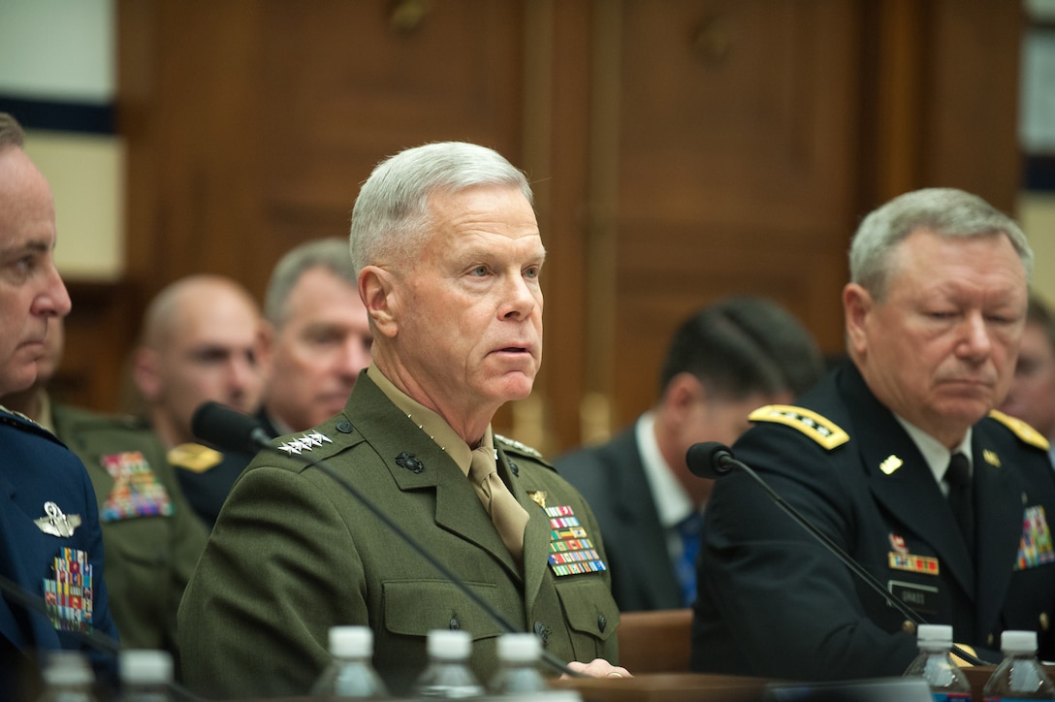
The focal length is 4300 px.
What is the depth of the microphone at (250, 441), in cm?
395.5
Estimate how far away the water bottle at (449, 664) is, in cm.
364.7
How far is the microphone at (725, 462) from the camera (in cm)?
408.4
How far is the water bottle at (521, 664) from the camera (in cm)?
364.6
